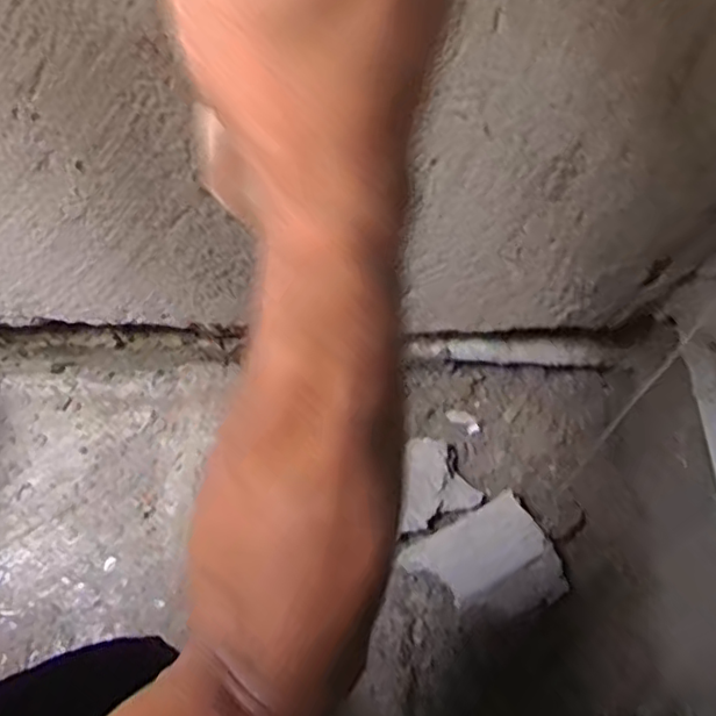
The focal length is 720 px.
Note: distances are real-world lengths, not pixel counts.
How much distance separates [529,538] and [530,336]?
7.86 inches

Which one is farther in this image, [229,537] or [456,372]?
[456,372]

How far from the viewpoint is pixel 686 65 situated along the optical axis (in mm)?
405

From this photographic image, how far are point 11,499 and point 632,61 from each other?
2.340 feet

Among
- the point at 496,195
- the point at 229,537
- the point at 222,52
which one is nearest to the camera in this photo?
the point at 222,52

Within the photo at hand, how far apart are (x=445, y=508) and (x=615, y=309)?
247mm

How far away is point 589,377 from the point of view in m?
0.79

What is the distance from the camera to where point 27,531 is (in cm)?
75.5

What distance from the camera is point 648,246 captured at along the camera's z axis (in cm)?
56.3

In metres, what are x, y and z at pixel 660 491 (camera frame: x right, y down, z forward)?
(0.277, 0.122, 0.655)

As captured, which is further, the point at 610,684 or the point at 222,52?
the point at 610,684

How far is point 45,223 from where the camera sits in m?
0.55

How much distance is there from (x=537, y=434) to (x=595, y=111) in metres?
0.40

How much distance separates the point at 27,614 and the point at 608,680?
55.7 cm

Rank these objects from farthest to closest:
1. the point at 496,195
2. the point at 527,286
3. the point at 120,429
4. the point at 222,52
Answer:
the point at 120,429
the point at 527,286
the point at 496,195
the point at 222,52

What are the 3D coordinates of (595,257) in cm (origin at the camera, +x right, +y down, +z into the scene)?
(19.1, -8.1, 57.5)

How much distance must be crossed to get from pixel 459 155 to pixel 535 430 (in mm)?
379

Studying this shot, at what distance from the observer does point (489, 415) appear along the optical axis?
0.77 m

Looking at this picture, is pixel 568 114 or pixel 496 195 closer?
pixel 568 114

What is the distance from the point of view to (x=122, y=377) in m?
0.83

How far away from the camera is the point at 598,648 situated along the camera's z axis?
64.6 cm

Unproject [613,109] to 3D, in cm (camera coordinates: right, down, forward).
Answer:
(15.5, -15.1, 43.7)

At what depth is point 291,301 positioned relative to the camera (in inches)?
8.75
